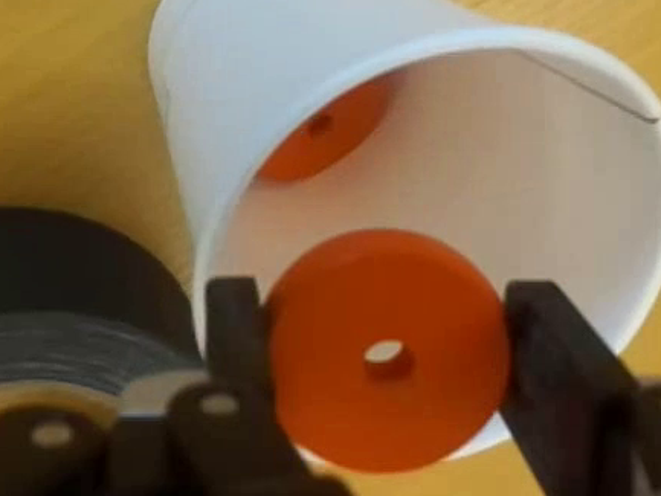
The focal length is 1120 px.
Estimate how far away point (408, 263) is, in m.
0.162
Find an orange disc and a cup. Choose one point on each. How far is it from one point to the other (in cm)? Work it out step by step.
Orange disc: pixel (385, 309), depth ~ 16.4 cm
Cup: pixel (296, 95), depth ~ 17.2 cm
Gap across the image ~ 3.4 cm
Depth gap = 17.2 - 16.4 = 0.8 cm
Distance = sqrt(gap across the image**2 + depth gap**2) = sqrt(3.4**2 + 0.8**2) = 3.5 cm
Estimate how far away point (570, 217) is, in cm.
22.1
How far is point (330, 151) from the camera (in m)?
0.282
